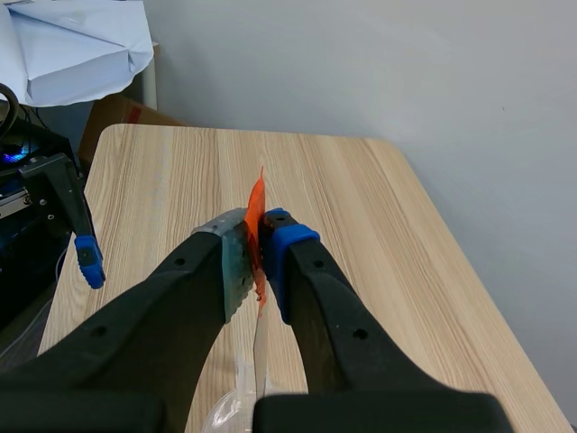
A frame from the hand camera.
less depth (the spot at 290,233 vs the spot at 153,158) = spot at 290,233
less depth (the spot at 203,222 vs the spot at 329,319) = spot at 329,319
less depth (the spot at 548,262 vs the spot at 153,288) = spot at 153,288
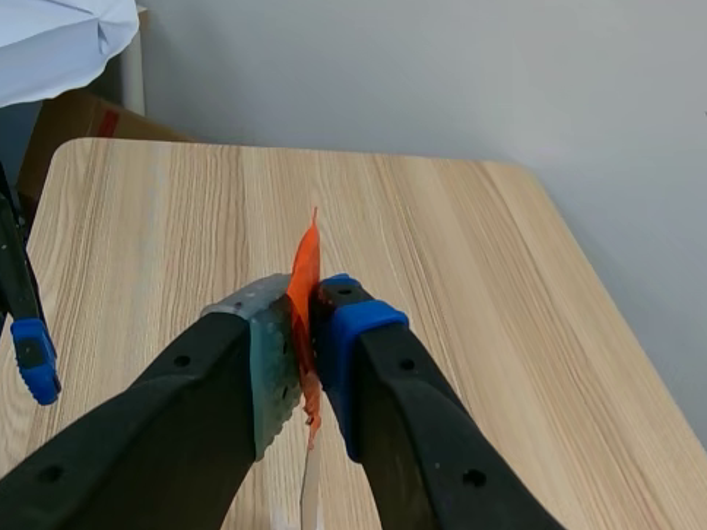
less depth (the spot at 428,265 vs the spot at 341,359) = spot at 341,359
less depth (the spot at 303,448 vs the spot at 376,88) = spot at 303,448
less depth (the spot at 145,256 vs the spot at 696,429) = spot at 145,256
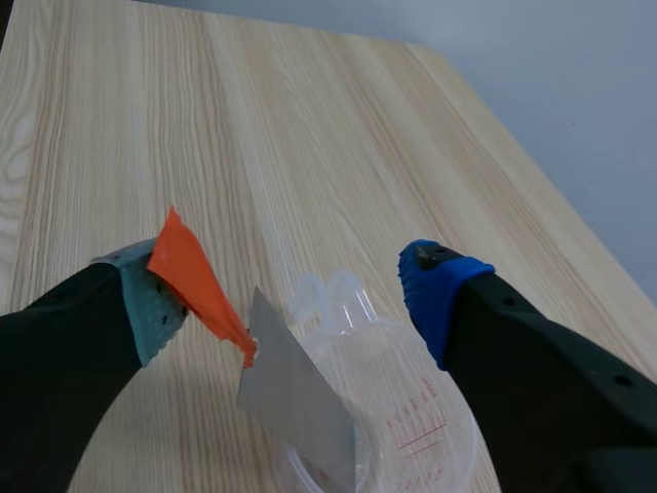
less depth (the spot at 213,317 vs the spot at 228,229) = spot at 213,317
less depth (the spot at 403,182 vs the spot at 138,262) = spot at 138,262
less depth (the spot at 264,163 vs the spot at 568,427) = spot at 568,427
